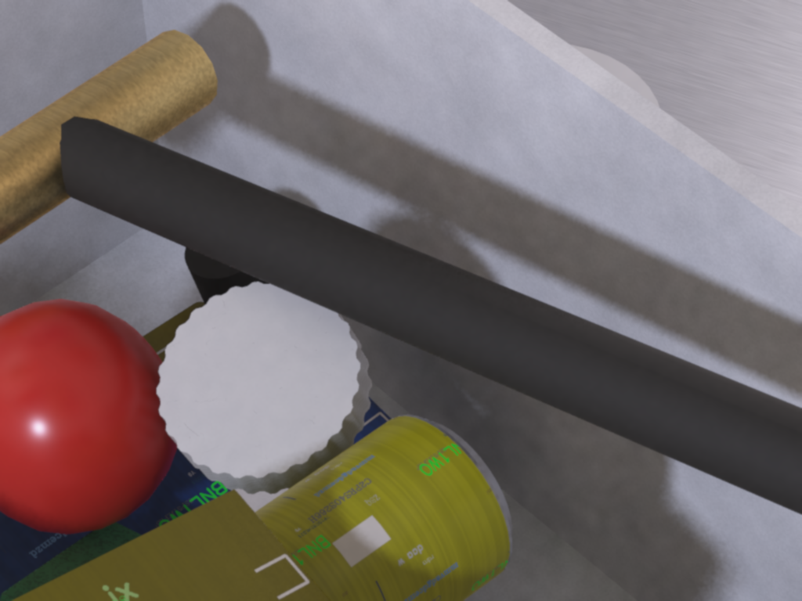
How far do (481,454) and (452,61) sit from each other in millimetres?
178

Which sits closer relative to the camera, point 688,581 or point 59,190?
point 59,190

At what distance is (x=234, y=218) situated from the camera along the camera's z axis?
0.83 m

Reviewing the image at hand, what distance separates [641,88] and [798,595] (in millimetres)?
295

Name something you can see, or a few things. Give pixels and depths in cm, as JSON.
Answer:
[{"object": "cap", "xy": [263, 388], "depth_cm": 82.9}]

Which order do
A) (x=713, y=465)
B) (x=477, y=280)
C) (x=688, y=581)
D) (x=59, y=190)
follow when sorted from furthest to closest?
(x=688, y=581)
(x=59, y=190)
(x=477, y=280)
(x=713, y=465)

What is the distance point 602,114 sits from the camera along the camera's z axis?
82.0 cm

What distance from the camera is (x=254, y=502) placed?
909 mm

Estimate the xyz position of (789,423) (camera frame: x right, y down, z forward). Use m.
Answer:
(0.097, 0.031, 0.727)

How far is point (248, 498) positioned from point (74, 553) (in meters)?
0.08

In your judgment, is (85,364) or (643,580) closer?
(85,364)

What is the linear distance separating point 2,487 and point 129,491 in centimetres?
3.6

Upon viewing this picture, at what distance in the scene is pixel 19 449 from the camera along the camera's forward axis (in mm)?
828

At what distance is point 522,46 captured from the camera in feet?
2.73

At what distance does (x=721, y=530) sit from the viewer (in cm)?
89.7

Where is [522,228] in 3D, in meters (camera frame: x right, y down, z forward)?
(0.037, -0.022, 0.889)

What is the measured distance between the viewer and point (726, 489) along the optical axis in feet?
2.89

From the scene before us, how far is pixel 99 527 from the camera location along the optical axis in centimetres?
85.4
